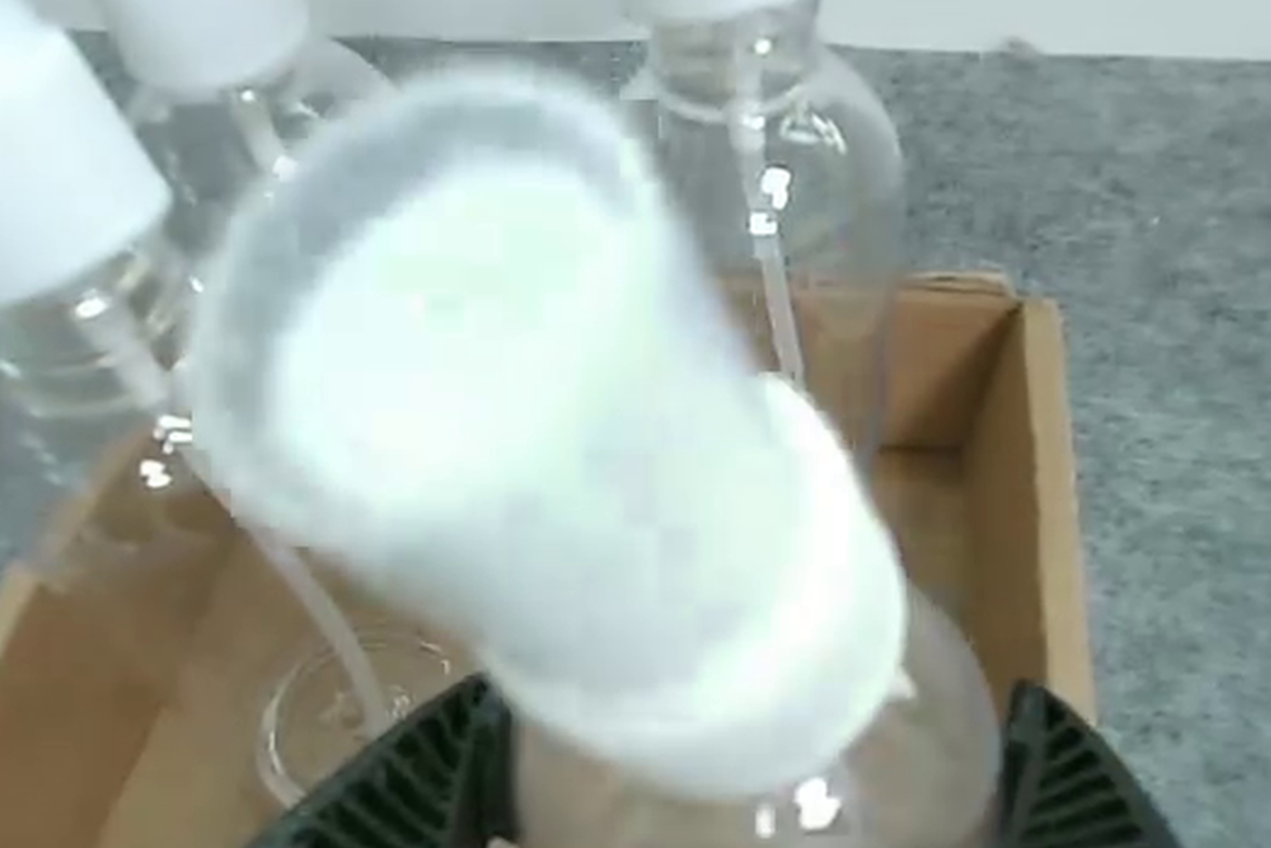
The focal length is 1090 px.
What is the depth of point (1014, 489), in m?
0.169
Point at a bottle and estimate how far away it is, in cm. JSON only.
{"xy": [778, 149], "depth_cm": 12.8}
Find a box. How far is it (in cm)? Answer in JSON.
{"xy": [61, 803], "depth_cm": 16.9}
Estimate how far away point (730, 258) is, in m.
0.139
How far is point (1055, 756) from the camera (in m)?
0.102
